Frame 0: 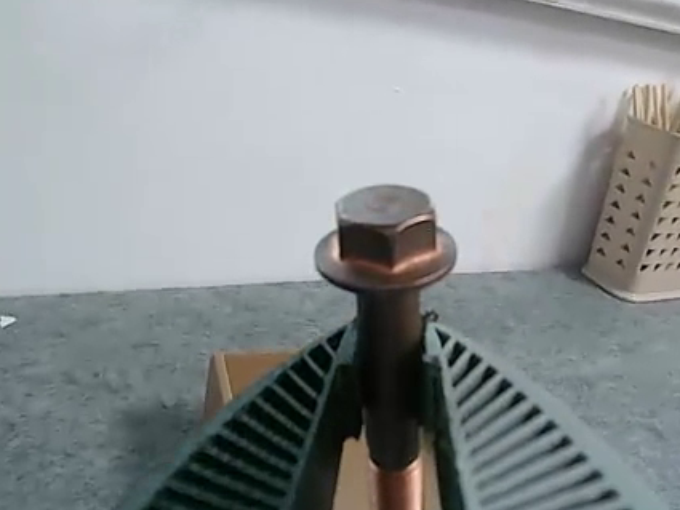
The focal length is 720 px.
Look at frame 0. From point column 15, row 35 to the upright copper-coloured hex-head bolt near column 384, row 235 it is 0.403 meters.
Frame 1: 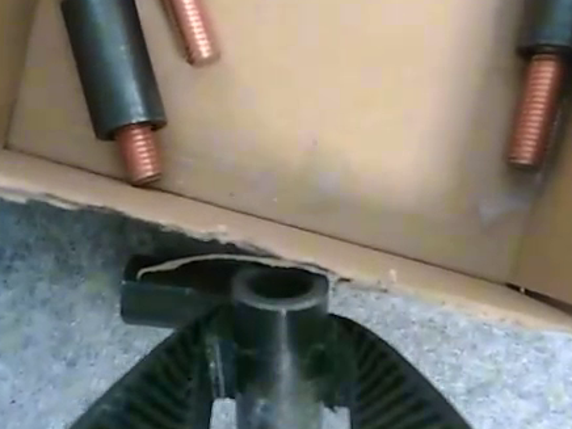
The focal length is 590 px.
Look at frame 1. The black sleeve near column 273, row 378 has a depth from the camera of 0.112 meters.
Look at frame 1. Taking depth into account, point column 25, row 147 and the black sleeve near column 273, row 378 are 0.100 meters apart.
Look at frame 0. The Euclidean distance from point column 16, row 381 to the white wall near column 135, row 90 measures 0.193 meters.
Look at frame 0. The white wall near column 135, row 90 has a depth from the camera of 0.480 meters.
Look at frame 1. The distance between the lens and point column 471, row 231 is 0.158 meters.
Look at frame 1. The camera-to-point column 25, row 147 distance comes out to 0.165 meters.
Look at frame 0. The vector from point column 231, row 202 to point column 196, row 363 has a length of 0.138 meters.
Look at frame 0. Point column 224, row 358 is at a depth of 0.372 meters.
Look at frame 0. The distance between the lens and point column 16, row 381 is 0.407 meters.
